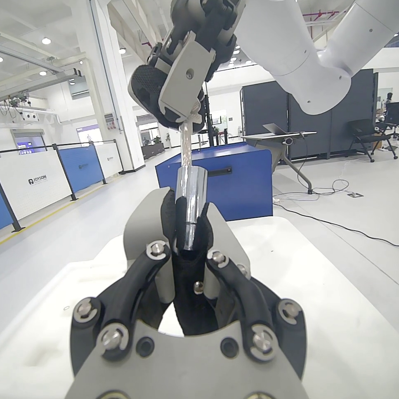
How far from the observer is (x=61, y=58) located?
528.1 centimetres

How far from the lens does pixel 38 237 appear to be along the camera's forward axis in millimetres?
2336

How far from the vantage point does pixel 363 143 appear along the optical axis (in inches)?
148.43

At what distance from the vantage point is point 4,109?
5.50 m

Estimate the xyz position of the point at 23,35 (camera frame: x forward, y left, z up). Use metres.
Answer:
(4.370, 4.353, 4.073)

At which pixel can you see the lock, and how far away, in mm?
(191,185), 129 mm

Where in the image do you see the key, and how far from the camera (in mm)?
[185, 145], 150 mm

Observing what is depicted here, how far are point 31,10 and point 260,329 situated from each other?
6784mm

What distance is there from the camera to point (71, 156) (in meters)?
4.15

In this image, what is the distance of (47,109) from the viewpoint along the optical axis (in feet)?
20.19

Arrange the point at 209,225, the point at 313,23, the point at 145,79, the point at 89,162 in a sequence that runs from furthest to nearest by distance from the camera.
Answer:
the point at 313,23 > the point at 89,162 > the point at 145,79 > the point at 209,225

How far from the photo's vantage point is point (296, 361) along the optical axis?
5.7 cm

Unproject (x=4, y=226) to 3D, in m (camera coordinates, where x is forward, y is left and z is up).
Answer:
(2.532, 2.778, -0.372)

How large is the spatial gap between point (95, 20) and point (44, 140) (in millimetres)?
3839

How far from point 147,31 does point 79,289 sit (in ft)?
23.53

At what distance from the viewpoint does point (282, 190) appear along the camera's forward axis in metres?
2.75

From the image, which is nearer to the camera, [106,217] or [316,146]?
[106,217]

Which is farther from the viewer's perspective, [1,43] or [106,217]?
[1,43]

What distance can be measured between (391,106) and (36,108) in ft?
32.91
